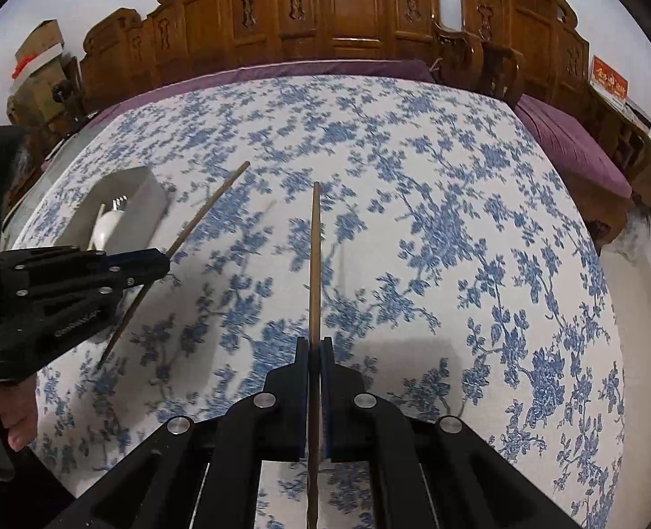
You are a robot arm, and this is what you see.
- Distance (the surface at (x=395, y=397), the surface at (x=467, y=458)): 13.2 cm
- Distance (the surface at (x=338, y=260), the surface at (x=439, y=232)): 10.5 cm
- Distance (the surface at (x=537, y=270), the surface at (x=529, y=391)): 12.4 cm
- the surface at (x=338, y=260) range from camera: 23.9 cm
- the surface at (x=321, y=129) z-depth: 36.4 cm
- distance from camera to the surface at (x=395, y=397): 17.3 cm
